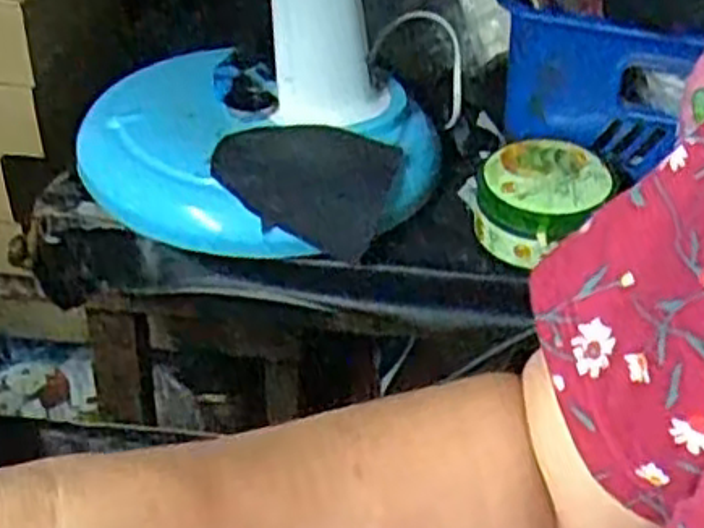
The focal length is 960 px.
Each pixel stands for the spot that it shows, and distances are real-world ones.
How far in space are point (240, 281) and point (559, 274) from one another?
0.440m

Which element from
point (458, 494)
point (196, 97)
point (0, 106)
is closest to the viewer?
point (458, 494)

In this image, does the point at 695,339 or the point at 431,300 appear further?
the point at 431,300

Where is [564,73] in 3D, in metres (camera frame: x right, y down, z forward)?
(0.163, -0.146, 0.730)

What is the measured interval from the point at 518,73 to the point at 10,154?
1.636 feet

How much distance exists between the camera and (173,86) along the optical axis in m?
0.798

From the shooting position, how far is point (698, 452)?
0.280 meters

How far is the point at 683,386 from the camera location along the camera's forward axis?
0.908ft

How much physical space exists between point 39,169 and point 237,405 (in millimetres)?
419

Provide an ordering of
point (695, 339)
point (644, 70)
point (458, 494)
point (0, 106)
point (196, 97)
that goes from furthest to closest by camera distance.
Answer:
point (0, 106) > point (196, 97) > point (644, 70) > point (458, 494) > point (695, 339)

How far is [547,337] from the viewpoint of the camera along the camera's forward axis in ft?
1.080

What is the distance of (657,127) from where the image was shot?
72.1cm

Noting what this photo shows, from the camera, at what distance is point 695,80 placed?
2.000 feet

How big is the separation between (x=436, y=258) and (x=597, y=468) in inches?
16.74

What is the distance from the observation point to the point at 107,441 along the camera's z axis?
0.445 meters

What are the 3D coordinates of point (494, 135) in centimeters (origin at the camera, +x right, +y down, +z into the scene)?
(12.4, -11.2, 83.0)

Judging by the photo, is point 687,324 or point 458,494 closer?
point 687,324

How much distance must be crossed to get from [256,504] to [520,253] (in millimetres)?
430

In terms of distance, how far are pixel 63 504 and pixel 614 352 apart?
175mm

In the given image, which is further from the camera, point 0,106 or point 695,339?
point 0,106

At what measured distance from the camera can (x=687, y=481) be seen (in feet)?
0.944

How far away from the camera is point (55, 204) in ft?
2.513

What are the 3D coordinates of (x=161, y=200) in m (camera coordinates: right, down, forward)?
(-0.142, -0.048, 0.717)
